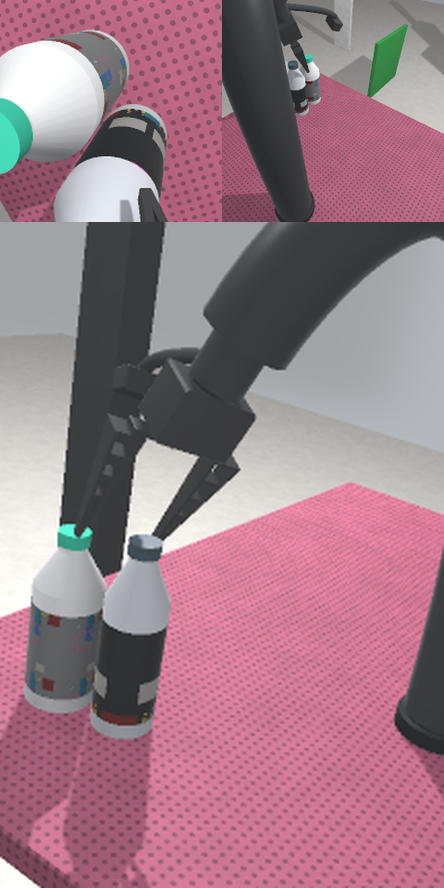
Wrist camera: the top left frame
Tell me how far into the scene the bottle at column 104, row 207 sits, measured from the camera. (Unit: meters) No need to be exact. Around 0.16 meters.
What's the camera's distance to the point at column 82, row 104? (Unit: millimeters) Around 164 millimeters.
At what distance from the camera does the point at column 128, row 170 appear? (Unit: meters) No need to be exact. Around 0.18 meters.
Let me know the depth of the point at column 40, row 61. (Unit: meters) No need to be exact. Around 0.16 meters.
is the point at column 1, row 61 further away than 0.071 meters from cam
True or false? True.
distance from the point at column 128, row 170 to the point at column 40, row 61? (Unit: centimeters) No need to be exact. Around 7 centimeters.
